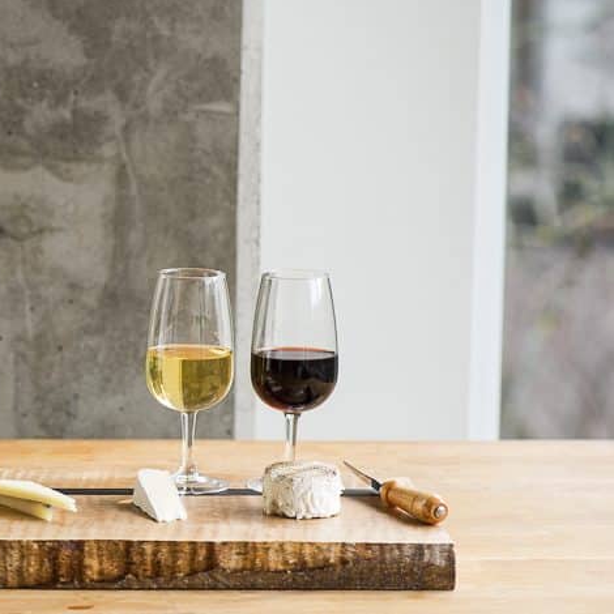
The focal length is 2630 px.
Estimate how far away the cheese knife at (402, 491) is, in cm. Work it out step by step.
Edges: (342, 463), (449, 507)
Real size across the line of sight: about 9.0 cm
Size in pixels = sqrt((449 - 342)^2 + (507 - 463)^2) = 116 px
Depth = focal length * real size / size in pixels = 2630 * 9.0 / 116 = 204.1 cm
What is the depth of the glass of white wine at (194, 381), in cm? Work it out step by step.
Edges: (188, 267), (188, 493)
Real size across the line of sight: about 18.5 cm
Size in pixels = 493 - 267 = 226 px
Depth = focal length * real size / size in pixels = 2630 * 18.5 / 226 = 215.3 cm
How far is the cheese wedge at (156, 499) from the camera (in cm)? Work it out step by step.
Edges: (132, 496), (181, 496)
Real size across the line of sight: about 3.9 cm
Size in pixels = 181 - 132 = 49 px
Depth = focal length * real size / size in pixels = 2630 * 3.9 / 49 = 209.3 cm
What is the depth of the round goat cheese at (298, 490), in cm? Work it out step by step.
Edges: (262, 489), (343, 489)
Real size across the line of sight: about 6.4 cm
Size in pixels = 343 - 262 = 81 px
Depth = focal length * real size / size in pixels = 2630 * 6.4 / 81 = 207.8 cm
